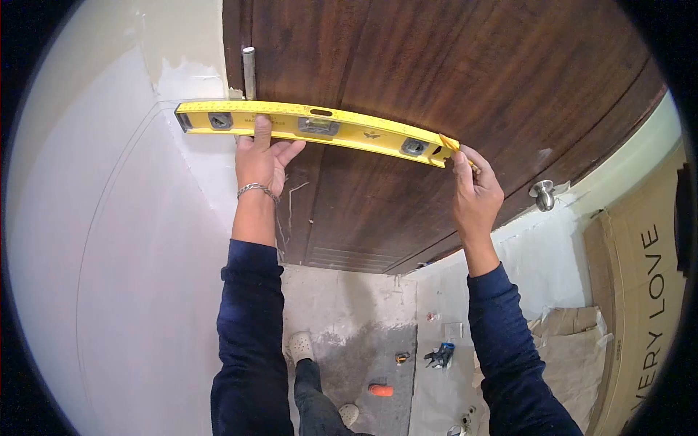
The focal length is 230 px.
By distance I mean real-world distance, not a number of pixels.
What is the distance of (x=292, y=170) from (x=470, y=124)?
0.33 meters

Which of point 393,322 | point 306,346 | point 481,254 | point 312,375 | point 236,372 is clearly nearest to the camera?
point 236,372

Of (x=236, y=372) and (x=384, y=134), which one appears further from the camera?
(x=384, y=134)

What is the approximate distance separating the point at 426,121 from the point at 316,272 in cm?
108.7

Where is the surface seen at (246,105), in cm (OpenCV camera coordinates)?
(-14.0, -15.4, 25.2)

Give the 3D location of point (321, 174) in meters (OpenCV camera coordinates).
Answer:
(-0.057, -0.091, 0.441)

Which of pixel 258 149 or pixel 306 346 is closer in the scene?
pixel 258 149

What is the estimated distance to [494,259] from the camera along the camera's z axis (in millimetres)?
271

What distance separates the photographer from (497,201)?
24.9 centimetres

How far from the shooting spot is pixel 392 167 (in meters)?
0.41

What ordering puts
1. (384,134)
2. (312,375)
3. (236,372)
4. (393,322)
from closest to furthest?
(236,372) → (384,134) → (312,375) → (393,322)

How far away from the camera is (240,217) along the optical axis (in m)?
0.27

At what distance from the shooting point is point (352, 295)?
1.26 metres

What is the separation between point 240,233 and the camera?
26.2 centimetres

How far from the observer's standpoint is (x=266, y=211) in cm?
28.4

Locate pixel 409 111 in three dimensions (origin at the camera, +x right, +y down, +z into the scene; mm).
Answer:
(84, -155, 288)

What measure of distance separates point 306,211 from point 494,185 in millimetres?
462

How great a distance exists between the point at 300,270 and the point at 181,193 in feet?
2.87

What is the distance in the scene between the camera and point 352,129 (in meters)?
0.31

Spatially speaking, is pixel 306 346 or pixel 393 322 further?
pixel 393 322

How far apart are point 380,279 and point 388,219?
78.0 centimetres

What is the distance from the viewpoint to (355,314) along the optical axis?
120.3 centimetres

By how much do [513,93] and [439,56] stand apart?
13.3cm
